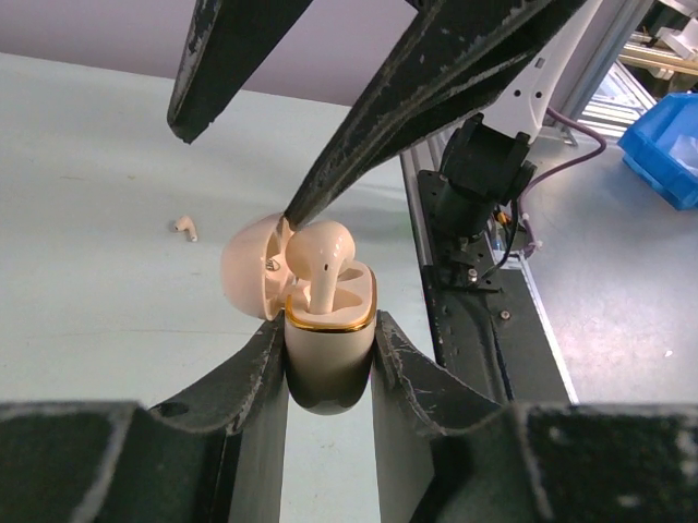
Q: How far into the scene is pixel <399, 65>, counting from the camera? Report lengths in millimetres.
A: 100 mm.
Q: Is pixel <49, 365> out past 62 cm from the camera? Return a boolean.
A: False
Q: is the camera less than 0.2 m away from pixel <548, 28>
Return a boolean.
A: True
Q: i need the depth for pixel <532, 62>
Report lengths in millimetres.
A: 408 mm.
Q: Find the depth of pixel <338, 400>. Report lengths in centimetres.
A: 11.6 cm.
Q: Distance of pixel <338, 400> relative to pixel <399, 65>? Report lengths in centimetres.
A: 7.9 cm.
